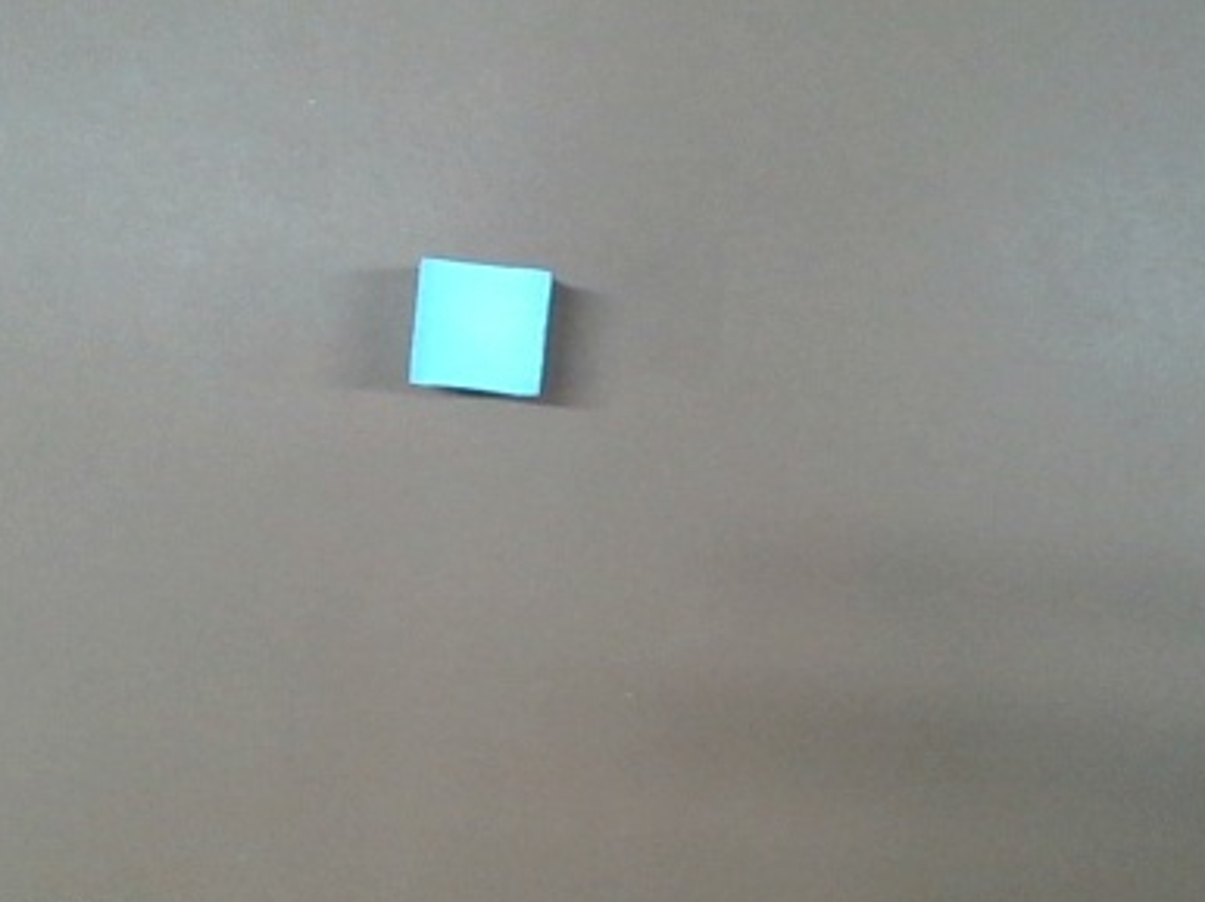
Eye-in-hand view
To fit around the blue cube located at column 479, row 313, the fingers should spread 6 centimetres.
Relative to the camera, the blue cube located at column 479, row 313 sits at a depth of 56 centimetres.
